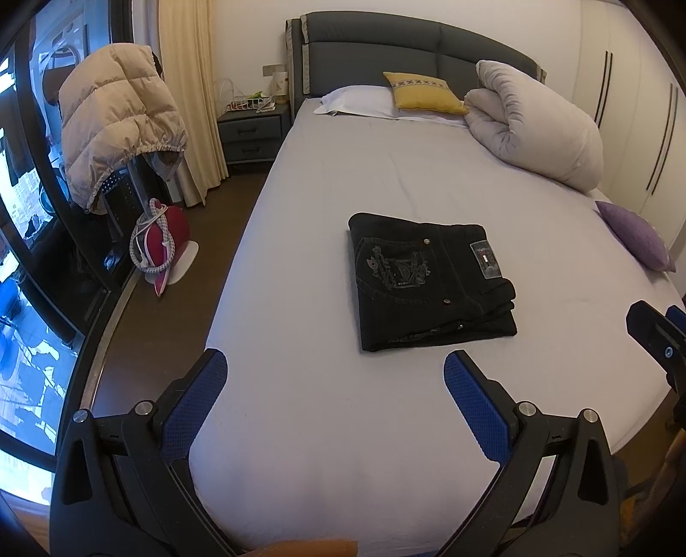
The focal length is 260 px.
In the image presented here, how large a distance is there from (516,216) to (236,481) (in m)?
0.829

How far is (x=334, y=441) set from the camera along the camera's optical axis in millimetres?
284

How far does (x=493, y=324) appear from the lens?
359 mm

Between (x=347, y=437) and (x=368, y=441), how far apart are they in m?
0.028

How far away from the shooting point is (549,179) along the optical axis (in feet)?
2.775

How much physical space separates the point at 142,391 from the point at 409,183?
1.486 meters

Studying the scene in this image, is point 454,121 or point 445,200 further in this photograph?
point 454,121

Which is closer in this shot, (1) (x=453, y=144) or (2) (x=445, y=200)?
(2) (x=445, y=200)

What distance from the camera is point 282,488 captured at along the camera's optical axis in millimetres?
239

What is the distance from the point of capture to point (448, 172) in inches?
28.96

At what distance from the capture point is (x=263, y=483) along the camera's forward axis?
9.50 inches

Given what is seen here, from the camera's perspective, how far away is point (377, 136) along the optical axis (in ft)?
3.098

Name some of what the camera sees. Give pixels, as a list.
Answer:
- grey-sheeted bed [343, 180]

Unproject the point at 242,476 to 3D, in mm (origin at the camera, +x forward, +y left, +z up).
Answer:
(244, 118, -249)

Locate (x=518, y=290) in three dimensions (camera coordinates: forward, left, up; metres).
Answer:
(0.413, -0.342, -0.026)

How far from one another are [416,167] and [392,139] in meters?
0.269

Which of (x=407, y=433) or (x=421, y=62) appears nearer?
(x=407, y=433)

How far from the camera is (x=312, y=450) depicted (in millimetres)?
275
